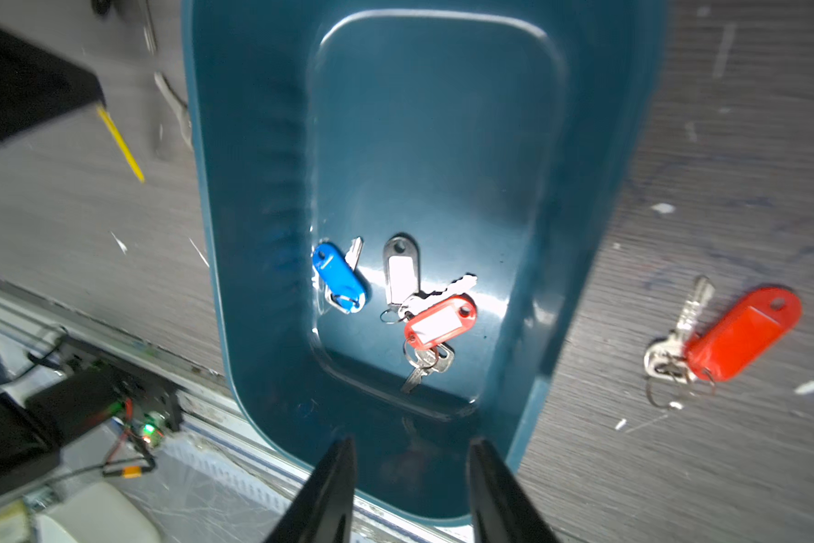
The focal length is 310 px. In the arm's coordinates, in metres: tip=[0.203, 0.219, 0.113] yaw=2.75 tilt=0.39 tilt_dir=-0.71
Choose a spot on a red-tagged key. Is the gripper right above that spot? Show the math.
Red-tagged key: at (443, 321)
Going straight down, the gripper lands at: (485, 312)
Offset right in the picture ≈ -0.023 m
Offset up in the picture ≈ -0.009 m
Picture right, in the arm's axes = (cos(yaw), sin(yaw)) = (cos(2.75), sin(2.75)) = (-0.924, 0.382)
Picture up, in the arm's axes = (-sin(yaw), cos(yaw)) = (-0.382, -0.924)
Move = offset right × picture right + offset up × picture up = -0.023 × (-0.924, 0.382) + (-0.009) × (-0.382, -0.924) = (0.025, 0.000) m
Goal = tip + move = (0.203, 0.219) + (0.025, 0.000) = (0.228, 0.219) m
Length of the move = √(0.025² + 0.000²) = 0.025 m
Lined up (within 0.02 m)? 0.025 ≥ 0.02, so no
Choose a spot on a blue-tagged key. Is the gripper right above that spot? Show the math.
Blue-tagged key: at (346, 293)
Going straight down, the gripper lands at: (485, 312)
Offset right in the picture ≈ -0.090 m
Offset up in the picture ≈ 0.001 m
Picture right, in the arm's axes = (cos(yaw), sin(yaw)) = (cos(2.75), sin(2.75)) = (-0.924, 0.382)
Picture up, in the arm's axes = (-sin(yaw), cos(yaw)) = (-0.382, -0.924)
Move = offset right × picture right + offset up × picture up = -0.090 × (-0.924, 0.382) + 0.001 × (-0.382, -0.924) = (0.083, -0.035) m
Goal = tip + move = (0.203, 0.219) + (0.083, -0.035) = (0.286, 0.184) m
Length of the move = √(0.083² + (-0.035)²) = 0.090 m
Lined up (within 0.02 m)? 0.090 ≥ 0.02, so no
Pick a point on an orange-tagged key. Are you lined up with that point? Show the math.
Orange-tagged key: at (767, 312)
Going straight down, the gripper lands at: (485, 312)
Offset right in the picture ≈ 0.121 m
Offset up in the picture ≈ 0.022 m
Picture right, in the arm's axes = (cos(yaw), sin(yaw)) = (cos(2.75), sin(2.75)) = (-0.924, 0.382)
Picture up, in the arm's axes = (-sin(yaw), cos(yaw)) = (-0.382, -0.924)
Move = offset right × picture right + offset up × picture up = 0.121 × (-0.924, 0.382) + 0.022 × (-0.382, -0.924) = (-0.120, 0.026) m
Goal = tip + move = (0.203, 0.219) + (-0.120, 0.026) = (0.083, 0.245) m
Length of the move = √((-0.120)² + 0.026²) = 0.123 m
Lined up (within 0.02 m)? 0.123 ≥ 0.02, so no
